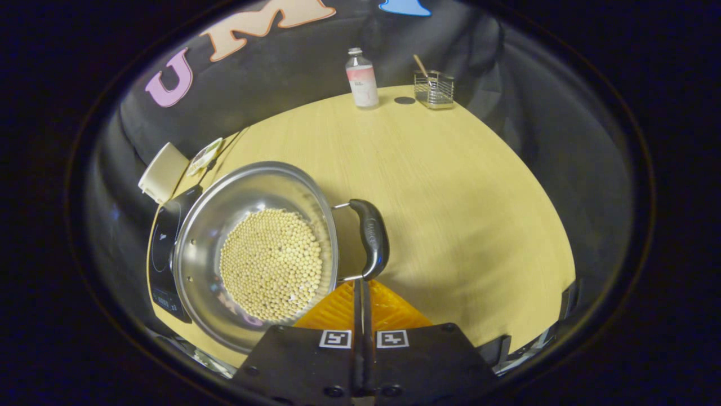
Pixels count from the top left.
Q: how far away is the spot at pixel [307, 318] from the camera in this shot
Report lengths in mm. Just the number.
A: 82
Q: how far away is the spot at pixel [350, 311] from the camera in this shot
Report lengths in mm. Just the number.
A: 92
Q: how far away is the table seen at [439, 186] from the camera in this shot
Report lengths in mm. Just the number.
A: 242
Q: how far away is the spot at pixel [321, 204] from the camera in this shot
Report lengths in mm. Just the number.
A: 165
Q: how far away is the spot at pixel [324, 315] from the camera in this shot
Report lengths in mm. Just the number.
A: 87
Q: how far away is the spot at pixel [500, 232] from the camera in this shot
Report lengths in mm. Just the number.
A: 187
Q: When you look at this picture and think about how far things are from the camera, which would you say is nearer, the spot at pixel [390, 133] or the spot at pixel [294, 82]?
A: spot at pixel [390, 133]
